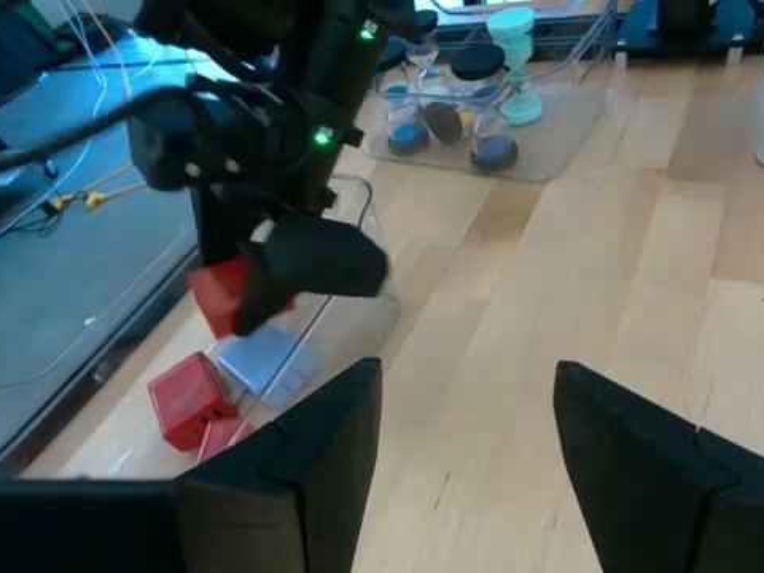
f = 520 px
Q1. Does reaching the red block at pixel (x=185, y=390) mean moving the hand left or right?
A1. left

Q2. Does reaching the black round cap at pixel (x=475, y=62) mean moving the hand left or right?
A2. right

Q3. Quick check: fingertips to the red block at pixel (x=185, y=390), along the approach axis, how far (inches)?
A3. 9.0in

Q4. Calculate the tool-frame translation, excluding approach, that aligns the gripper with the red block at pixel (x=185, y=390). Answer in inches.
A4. 7.1in left, then 5.5in down

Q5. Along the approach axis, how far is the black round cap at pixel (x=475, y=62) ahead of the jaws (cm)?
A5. 36.8cm

